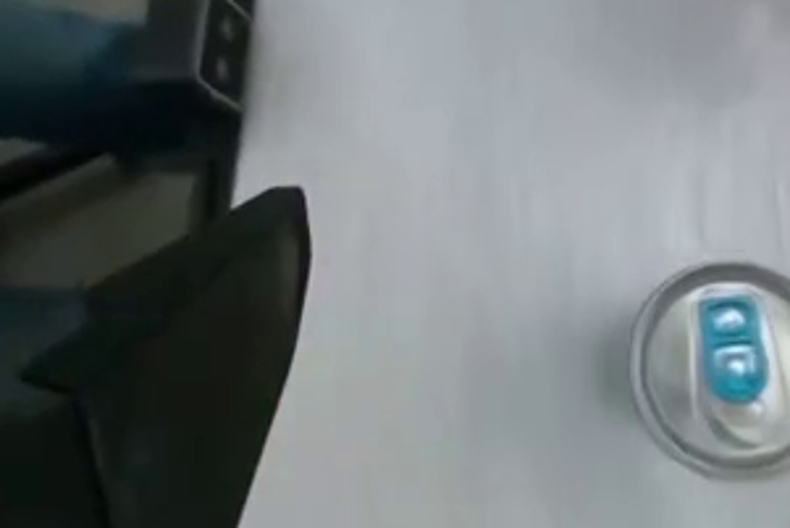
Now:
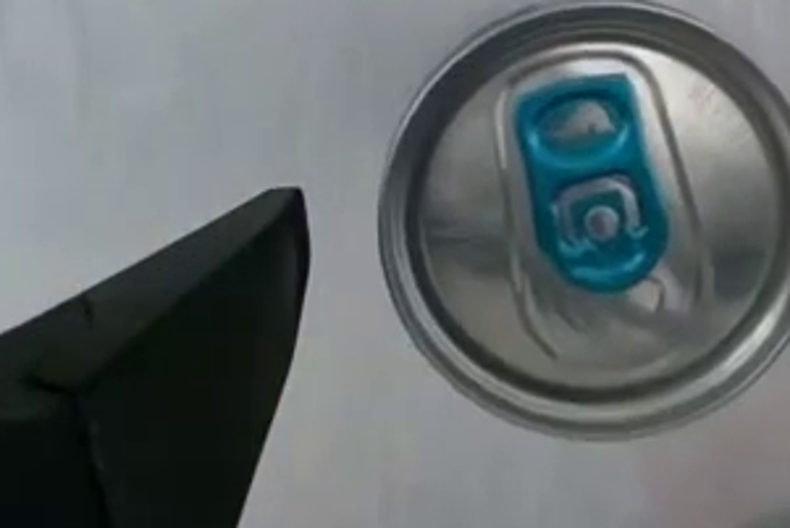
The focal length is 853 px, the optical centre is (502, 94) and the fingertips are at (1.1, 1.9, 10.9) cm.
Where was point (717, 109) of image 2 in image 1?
out of view
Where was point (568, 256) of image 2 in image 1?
[718, 381]
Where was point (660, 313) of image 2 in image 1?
[761, 420]
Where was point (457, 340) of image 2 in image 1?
[655, 415]
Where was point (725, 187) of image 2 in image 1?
out of view
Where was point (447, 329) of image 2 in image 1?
[651, 409]
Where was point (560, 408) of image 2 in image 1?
[702, 463]
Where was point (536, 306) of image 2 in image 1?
[697, 404]
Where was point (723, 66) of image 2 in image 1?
out of view
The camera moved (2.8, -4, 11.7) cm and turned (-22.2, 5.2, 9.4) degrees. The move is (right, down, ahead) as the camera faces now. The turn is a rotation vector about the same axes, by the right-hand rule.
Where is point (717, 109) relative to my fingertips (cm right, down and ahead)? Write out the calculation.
In image 1: out of view, so can't triangulate
Depth ≈ 10.1 cm
Right of the camera = (x - centre x) · depth / focal length = (717 - 502) · 10.1 / 853 = 2.5 cm
Down from the camera = (y - centre y) · depth / focal length = (109 - 94) · 10.1 / 853 = 0.2 cm
Offset = (right, down, depth) - fingertips = (2.5, 0.2, 10.1) - (1.1, 1.9, 10.9) = (1.4, -1.7, -0.8) cm
Would the fingertips close on that exact spot? no
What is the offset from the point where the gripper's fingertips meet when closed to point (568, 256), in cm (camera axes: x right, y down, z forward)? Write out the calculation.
In image 1: (718, 381)
Lens distortion: small
With the camera's turn undone = (718, 381) rotated by (22.2, -5.2, -9.4) degrees = (644, 9)
Disparity in y = 9 - 256 = -247 px
Pixels from centre = 9 - 94 = -85 px
Depth = (focal length · move down - pixels from centre · move ahead) / disparity = (853 · (-4) - (-85) · 11.7) / (-247) = (-3412 - (-994.5)) / (-247) = -2417.5 / (-247) = 9.8 cm
Right of the camera = (x - centre x) · depth / focal length = (568 - 502) · 9.8 / 853 = 0.8 cm
Down from the camera = (y - centre y) · depth / focal length = (256 - 94) · 9.8 / 853 = 1.9 cm
Offset = (right, down, depth) - fingertips = (0.8, 1.9, 9.8) - (1.1, 1.9, 10.9) = (-0.3, 0.0, -1.1) cm
Would the fingertips close on that exact spot? yes
